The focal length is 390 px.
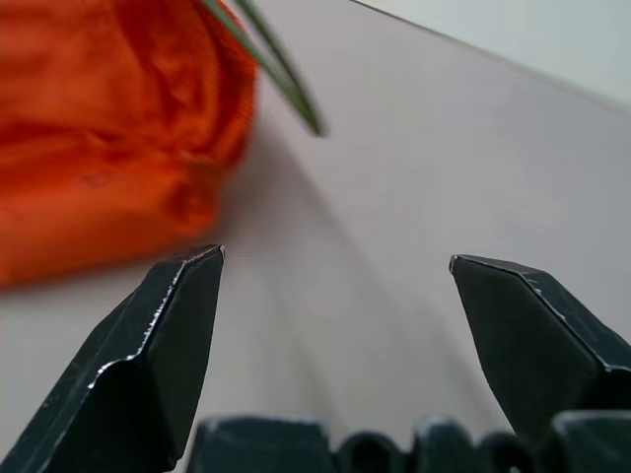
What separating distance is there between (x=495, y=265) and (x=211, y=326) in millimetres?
64

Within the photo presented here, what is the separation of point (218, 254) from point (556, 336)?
7.3 centimetres

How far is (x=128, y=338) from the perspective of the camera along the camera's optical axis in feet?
0.194

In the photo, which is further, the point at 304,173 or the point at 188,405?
the point at 304,173

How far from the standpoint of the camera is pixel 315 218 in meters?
0.208

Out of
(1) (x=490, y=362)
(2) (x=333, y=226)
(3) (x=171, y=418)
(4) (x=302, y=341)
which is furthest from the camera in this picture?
(2) (x=333, y=226)

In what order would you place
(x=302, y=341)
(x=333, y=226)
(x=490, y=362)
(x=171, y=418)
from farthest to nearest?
1. (x=333, y=226)
2. (x=302, y=341)
3. (x=490, y=362)
4. (x=171, y=418)

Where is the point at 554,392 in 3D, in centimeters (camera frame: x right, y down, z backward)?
(4.1, 2.7, -6.5)

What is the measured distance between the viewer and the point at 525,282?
0.072 m

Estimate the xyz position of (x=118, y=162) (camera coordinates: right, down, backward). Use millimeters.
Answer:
(-94, -36, -191)

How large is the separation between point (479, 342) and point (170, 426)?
0.221 ft

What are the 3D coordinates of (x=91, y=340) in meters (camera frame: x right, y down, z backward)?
(-0.034, 0.016, -0.060)

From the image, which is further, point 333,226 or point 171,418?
point 333,226

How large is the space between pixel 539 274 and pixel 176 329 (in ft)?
0.221

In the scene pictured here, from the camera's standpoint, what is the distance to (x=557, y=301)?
67mm

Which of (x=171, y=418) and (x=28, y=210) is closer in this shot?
(x=171, y=418)

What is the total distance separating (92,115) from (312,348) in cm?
17.6

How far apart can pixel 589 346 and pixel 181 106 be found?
201 millimetres

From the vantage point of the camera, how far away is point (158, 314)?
6.3cm

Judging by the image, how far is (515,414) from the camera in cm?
7.5

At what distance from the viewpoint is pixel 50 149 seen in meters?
0.211

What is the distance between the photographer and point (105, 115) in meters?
0.215

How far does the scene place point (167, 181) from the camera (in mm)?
177
